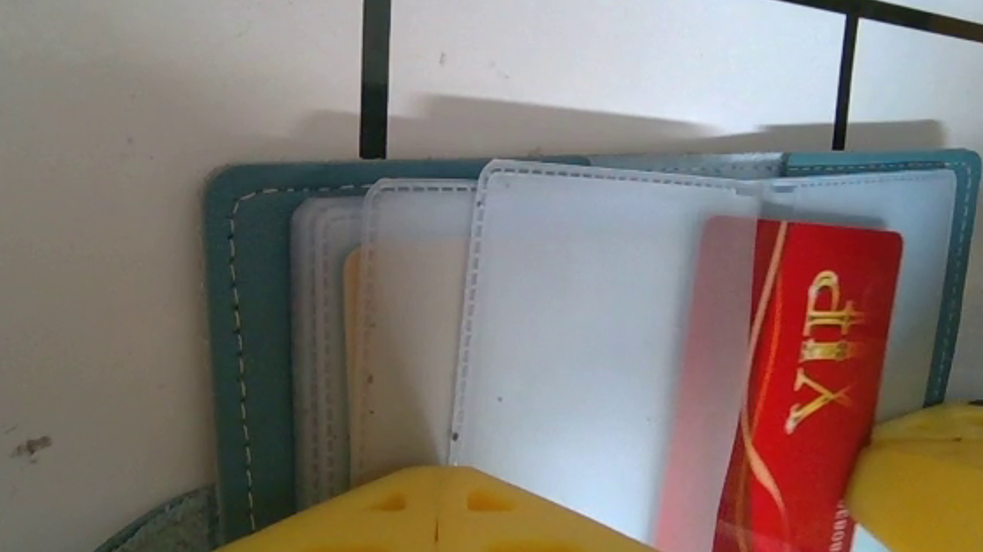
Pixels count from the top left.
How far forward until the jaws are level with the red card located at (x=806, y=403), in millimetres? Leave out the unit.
30
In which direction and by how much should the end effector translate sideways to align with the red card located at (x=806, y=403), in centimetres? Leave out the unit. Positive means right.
+6.7
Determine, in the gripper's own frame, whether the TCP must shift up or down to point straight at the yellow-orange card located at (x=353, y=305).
up
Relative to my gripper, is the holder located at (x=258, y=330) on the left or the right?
left
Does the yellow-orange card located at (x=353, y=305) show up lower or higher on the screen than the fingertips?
higher
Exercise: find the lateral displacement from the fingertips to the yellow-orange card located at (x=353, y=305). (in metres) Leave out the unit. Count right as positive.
-0.011
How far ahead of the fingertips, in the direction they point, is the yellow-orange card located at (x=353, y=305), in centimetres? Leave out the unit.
0.6
